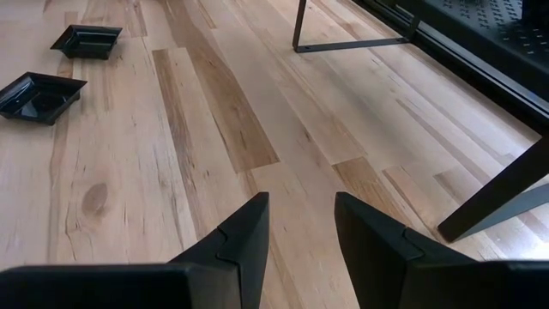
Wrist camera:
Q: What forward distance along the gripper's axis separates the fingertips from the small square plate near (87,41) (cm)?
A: 28.0
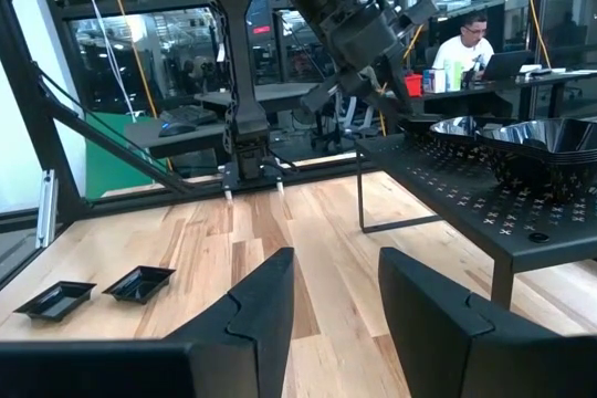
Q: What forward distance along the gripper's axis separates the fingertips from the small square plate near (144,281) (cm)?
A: 29.3
